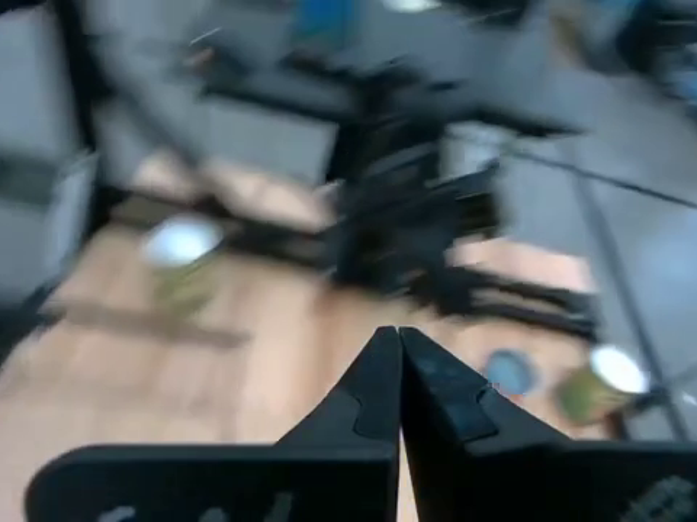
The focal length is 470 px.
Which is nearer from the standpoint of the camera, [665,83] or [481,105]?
[481,105]

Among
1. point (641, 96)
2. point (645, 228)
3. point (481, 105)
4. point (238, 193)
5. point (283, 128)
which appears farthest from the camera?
point (641, 96)

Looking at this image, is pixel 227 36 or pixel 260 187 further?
pixel 227 36

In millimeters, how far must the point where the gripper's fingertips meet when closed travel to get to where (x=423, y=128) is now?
370

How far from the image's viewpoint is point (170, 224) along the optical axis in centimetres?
54.1

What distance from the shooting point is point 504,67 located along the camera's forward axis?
3.382ft

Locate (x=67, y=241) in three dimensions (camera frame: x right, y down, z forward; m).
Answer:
(-0.342, -0.024, 0.575)

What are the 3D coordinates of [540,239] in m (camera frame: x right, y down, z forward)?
(1.001, -0.109, 2.423)

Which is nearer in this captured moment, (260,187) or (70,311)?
(70,311)

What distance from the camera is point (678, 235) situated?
9.255ft

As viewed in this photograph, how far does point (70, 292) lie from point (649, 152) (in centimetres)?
407.0

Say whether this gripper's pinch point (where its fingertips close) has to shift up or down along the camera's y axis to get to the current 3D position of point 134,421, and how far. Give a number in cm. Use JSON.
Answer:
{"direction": "down", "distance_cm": 13.2}

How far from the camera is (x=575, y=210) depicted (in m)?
2.709

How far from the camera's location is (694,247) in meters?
2.773

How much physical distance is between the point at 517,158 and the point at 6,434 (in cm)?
301.9

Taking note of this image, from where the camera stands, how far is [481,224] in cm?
45.0

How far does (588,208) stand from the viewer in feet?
9.097

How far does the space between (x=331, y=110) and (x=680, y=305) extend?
7.583 feet

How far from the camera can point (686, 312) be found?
2.310 metres

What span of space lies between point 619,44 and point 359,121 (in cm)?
499.2

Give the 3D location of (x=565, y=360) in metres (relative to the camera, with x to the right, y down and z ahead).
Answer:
(0.321, 0.147, 0.684)

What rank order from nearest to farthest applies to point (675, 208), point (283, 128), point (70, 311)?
point (70, 311) < point (283, 128) < point (675, 208)

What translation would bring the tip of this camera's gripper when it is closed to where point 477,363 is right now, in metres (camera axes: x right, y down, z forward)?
(0.164, 0.121, 0.532)

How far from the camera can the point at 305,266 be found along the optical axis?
680 mm

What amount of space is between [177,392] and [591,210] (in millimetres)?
2808

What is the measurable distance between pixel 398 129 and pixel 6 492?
460 mm

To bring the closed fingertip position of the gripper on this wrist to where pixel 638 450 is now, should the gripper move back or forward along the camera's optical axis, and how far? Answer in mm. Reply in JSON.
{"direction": "back", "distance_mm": 75}
